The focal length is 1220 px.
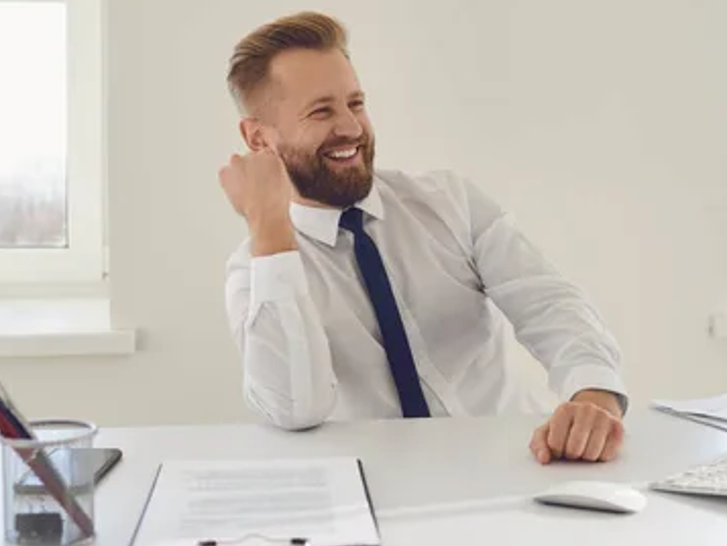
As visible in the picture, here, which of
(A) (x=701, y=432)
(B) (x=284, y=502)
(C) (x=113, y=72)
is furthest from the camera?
(C) (x=113, y=72)

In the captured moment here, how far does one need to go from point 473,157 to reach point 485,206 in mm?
411

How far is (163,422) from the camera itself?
2.40m

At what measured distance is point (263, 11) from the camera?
7.93ft

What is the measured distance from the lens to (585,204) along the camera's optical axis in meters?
2.55

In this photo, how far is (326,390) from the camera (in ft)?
5.47

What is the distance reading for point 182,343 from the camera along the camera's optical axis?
2.42m

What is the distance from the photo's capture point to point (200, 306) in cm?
243

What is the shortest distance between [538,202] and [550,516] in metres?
1.45

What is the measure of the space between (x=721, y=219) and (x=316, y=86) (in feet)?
3.41

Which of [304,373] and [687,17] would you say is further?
[687,17]

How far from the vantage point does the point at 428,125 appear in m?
2.50

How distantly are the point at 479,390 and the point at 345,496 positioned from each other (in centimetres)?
85

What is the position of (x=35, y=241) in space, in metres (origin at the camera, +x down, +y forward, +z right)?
(-0.07, 2.69, -0.72)

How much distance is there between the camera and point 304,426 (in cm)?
159

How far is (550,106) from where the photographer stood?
2.53 m

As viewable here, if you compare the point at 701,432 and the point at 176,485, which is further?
the point at 701,432

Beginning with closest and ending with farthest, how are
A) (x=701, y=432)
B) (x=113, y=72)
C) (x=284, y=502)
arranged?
(x=284, y=502), (x=701, y=432), (x=113, y=72)

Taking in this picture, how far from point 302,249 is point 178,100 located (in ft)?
1.86

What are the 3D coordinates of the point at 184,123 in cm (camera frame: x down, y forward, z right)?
(-29, 240, -35)

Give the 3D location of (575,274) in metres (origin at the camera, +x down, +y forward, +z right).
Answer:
(0.00, 2.56, 0.45)

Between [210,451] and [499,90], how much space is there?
51.4 inches

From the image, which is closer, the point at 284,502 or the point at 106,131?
the point at 284,502
